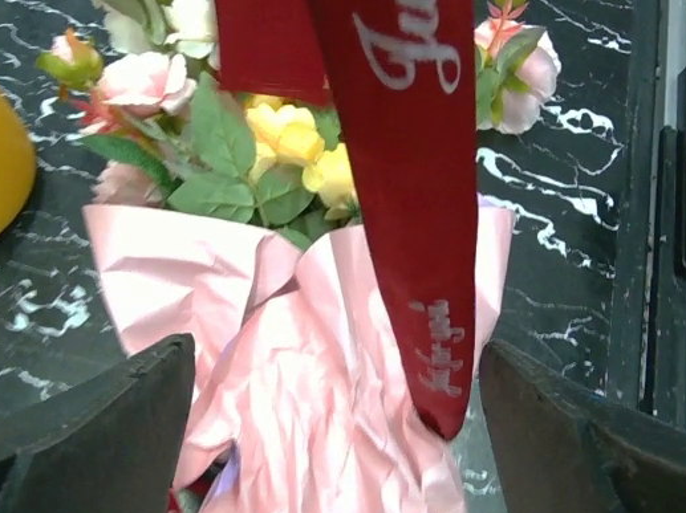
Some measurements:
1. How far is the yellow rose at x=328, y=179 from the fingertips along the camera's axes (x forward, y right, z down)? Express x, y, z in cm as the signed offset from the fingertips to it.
(15.9, -0.6, -7.2)
